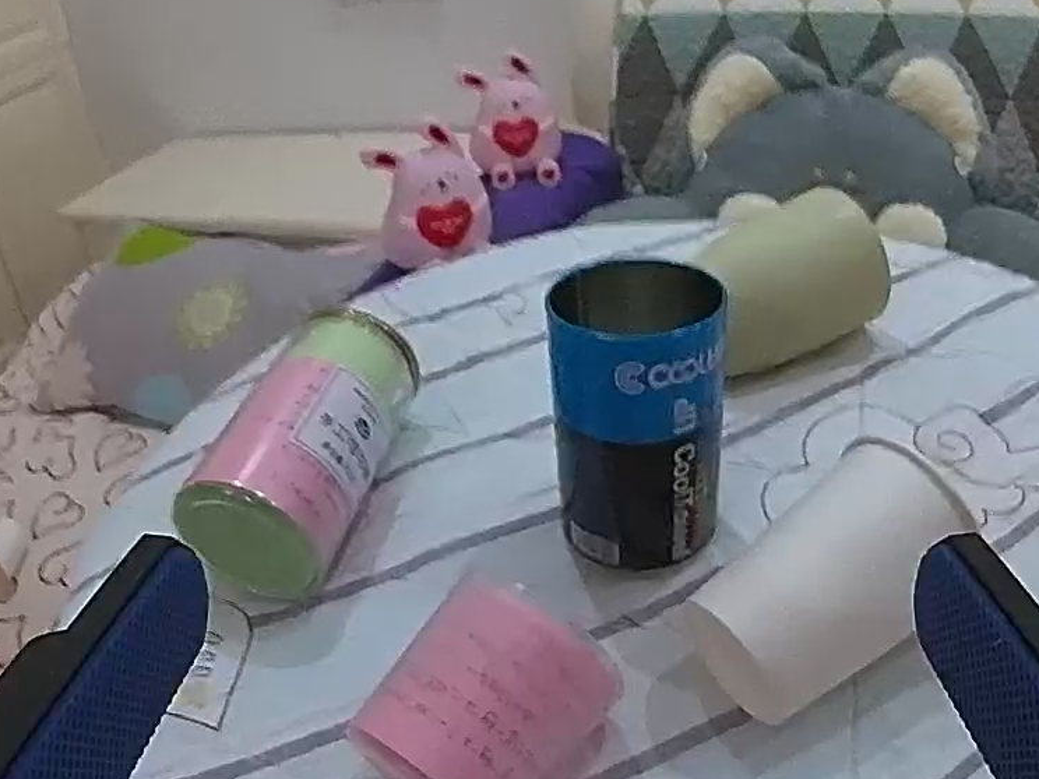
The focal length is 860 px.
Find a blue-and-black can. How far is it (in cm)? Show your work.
Position in the image: (631, 475)
Edge pixels: (636, 260), (636, 568)
Size in the image = 568 - 260 = 308 px
Physical size ≈ 12.0 cm
Depth = focal length × physical size / size in the image = 860 × 12.0 / 308 = 33.5 cm
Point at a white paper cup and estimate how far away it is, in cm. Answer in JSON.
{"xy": [819, 601], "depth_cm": 24.1}
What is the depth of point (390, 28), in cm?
151.4
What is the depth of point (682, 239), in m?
0.58
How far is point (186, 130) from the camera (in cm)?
183.3
